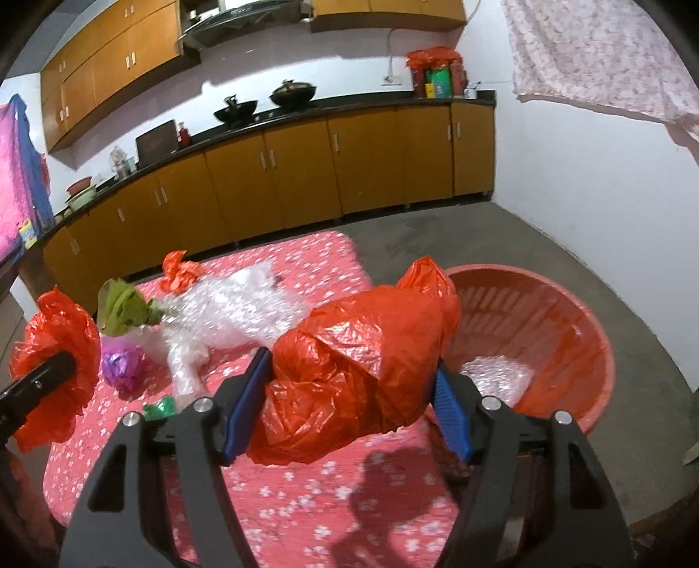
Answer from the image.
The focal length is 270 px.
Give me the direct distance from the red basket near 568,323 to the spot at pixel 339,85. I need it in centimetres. 210.0
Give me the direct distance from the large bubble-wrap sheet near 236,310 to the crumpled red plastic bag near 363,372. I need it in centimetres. 22.0
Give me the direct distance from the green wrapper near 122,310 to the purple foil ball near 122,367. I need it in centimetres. 7.3
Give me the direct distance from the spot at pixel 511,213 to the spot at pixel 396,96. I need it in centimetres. 125.3
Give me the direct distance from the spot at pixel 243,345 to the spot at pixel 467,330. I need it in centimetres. 33.8
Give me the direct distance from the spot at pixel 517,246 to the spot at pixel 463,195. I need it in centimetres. 70.0
